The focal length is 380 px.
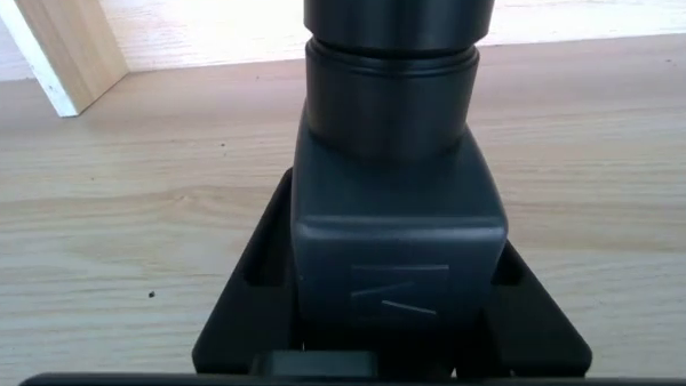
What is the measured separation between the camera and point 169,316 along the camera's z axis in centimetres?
16.0

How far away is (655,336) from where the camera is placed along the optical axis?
141mm

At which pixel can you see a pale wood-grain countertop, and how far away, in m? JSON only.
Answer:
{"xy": [104, 246], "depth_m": 0.195}

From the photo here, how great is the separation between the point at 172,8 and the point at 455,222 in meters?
0.38

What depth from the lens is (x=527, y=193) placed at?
0.21 meters

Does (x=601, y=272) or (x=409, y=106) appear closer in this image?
(x=409, y=106)

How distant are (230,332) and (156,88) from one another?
1.130 ft

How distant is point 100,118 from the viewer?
1.018 ft

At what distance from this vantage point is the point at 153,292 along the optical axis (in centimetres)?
17.0

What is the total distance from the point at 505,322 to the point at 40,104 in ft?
1.40

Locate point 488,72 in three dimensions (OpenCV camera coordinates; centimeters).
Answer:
(12.9, -10.6, 32.7)

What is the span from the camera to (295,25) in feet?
1.17

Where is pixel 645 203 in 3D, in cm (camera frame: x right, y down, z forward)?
(15.8, 0.6, 19.4)

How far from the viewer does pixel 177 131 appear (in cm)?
28.0

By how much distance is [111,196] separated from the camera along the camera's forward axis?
22.6cm

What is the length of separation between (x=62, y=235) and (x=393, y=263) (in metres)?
0.21

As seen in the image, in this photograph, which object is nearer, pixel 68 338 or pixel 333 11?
pixel 333 11

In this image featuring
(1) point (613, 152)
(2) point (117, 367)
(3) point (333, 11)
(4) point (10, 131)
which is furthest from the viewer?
(4) point (10, 131)

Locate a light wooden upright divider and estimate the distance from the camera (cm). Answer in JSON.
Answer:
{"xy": [57, 34], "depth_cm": 31.2}
